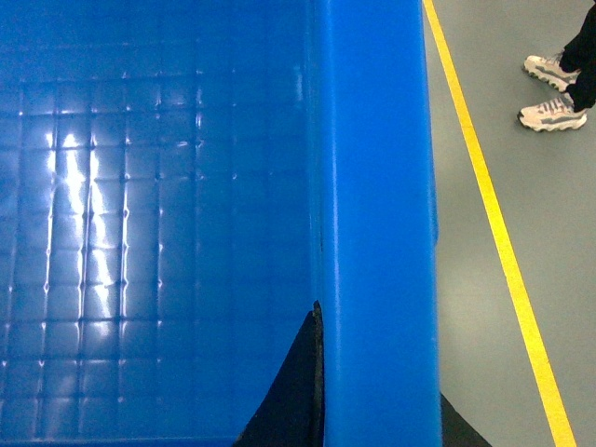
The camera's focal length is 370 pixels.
**Question:** the crate @ 140,233 further from lens than the spot at pixel 381,201
(Y/N)
**Answer:** Y

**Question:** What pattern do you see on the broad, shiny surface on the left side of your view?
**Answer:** It has a grid of thin raised lines forming small rectangles.

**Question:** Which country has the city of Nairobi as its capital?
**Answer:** Kenya

**Question:** How far is the spot at pixel 142,211 from me, looking through this camera? Write numbers in words.
**Answer:** two hundred twenty-two millimetres

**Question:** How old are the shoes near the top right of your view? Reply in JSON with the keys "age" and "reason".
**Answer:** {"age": null, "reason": "A photo can't show how old the shoes are."}

**Question:** What's the depth to the spot at pixel 338,155? Write numbers in words.
**Answer:** sixty-four millimetres

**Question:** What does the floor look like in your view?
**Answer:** It's a smooth grey floor with a yellow line running along it.

